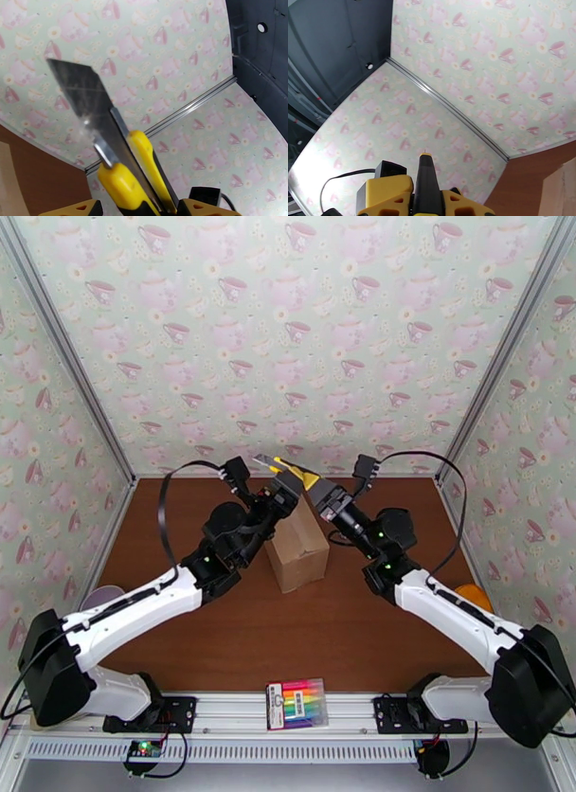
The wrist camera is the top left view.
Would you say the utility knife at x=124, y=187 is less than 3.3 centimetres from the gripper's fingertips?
nope
